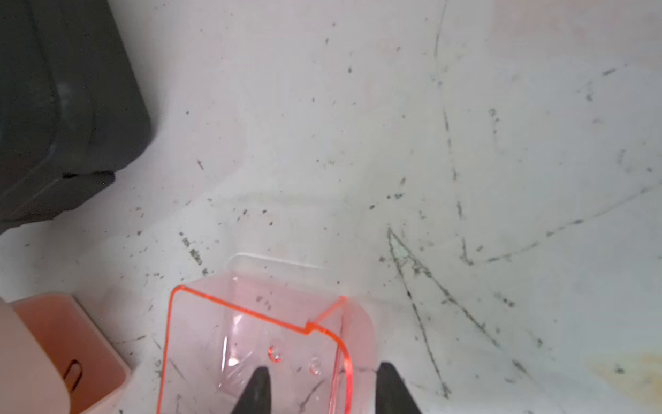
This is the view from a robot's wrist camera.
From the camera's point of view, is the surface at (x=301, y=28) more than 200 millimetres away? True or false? False.
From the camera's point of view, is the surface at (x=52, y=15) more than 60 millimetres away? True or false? True.
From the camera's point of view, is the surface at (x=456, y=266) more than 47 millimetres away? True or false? True.
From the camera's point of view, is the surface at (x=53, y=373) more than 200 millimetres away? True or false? False.
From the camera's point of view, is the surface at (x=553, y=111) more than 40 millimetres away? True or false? True.
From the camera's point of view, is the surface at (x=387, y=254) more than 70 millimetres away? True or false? True.
